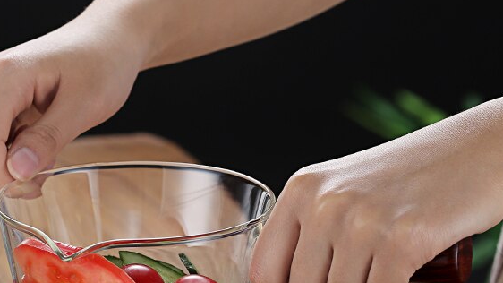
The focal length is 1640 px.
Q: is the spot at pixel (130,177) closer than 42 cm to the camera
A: No.
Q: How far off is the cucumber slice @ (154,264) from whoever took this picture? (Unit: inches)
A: Roughly 30.9 in.
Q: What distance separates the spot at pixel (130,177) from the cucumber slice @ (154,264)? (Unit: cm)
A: Just about 14.0 cm.
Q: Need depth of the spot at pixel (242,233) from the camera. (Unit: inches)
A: That's 31.0 in.
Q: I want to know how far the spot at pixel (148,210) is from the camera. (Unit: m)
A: Estimated at 0.887 m.
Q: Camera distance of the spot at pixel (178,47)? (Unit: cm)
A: The spot at pixel (178,47) sits about 102.8 cm away.
